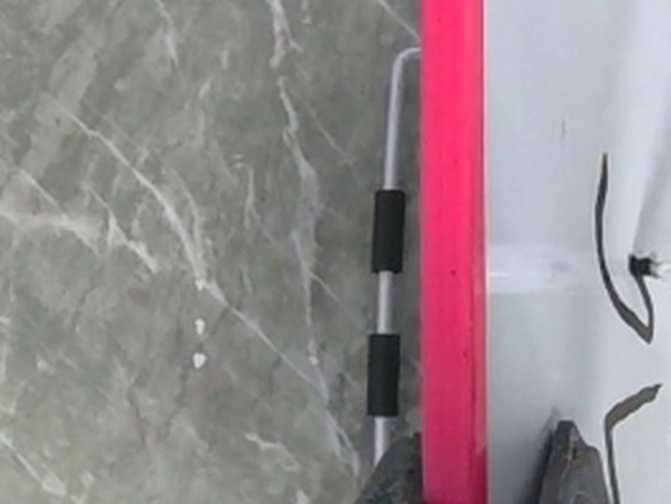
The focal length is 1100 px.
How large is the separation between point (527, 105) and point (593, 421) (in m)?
0.048

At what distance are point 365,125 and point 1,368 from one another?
136 millimetres

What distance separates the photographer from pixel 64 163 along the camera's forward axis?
36.5 cm

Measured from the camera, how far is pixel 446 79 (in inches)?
4.90

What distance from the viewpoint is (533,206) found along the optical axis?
5.36 inches

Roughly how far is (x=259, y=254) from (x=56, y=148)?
0.069 meters

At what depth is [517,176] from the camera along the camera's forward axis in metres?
0.132

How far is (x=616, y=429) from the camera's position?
163 mm

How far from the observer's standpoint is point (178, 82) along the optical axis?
0.370 meters

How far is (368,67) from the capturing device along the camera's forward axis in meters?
0.374

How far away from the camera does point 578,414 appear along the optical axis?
14.8 cm

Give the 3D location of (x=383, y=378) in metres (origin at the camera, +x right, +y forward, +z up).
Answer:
(0.017, 0.359, -0.042)

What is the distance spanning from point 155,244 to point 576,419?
0.235m

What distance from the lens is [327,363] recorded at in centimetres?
36.0

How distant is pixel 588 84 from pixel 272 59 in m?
0.225

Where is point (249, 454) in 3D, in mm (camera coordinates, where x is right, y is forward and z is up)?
(-26, 355, -65)

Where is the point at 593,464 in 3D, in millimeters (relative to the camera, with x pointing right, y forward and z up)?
(31, 126, -25)
